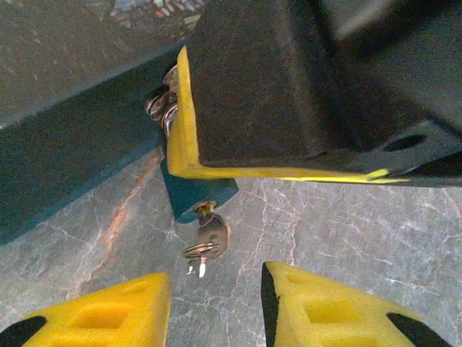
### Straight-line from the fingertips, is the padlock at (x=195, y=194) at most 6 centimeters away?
Yes

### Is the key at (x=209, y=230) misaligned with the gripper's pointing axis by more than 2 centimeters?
No

